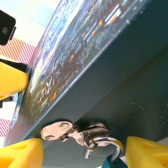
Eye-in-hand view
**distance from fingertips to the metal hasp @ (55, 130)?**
roughly 1.9 centimetres

